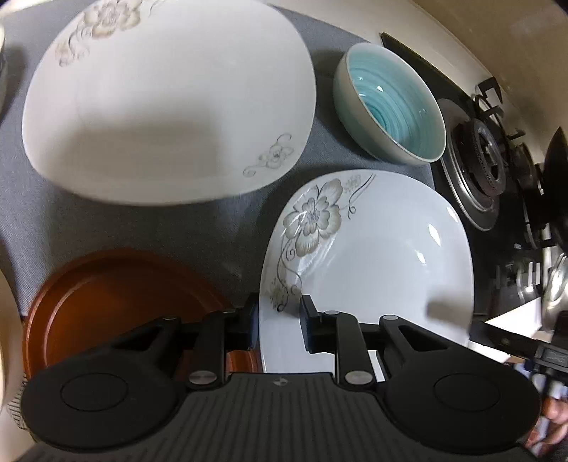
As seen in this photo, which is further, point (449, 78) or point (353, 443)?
point (449, 78)

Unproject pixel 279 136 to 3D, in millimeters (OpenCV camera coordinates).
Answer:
(-1, -62, 154)

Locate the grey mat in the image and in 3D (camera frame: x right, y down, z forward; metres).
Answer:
(199, 227), at (-0.048, -0.007, 0.149)

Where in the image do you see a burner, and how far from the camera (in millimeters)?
[479,170], 263 millimeters

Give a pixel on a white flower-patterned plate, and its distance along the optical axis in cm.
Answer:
(373, 277), 18.4 cm

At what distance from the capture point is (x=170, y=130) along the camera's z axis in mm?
141

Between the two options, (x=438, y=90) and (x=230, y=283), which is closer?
(x=230, y=283)

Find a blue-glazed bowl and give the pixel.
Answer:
(390, 106)

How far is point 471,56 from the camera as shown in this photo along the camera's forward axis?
331mm

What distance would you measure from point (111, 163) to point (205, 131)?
0.197 feet

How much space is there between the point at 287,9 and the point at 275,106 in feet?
0.565

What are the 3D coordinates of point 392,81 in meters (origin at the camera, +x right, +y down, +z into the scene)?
(0.109, -0.154, 0.214)

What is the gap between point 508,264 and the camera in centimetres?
33.8

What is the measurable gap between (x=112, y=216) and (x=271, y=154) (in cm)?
9.8

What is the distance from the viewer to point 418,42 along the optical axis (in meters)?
0.319

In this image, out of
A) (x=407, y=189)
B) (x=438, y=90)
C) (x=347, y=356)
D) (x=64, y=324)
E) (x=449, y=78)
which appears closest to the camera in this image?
(x=347, y=356)

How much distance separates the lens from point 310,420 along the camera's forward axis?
4.8 cm

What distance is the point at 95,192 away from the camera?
107 millimetres

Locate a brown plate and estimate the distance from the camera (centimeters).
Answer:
(117, 302), 12.3 centimeters

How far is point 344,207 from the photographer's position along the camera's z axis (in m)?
0.168

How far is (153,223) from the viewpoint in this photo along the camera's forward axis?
13.9 centimetres

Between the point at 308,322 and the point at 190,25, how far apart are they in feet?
0.723
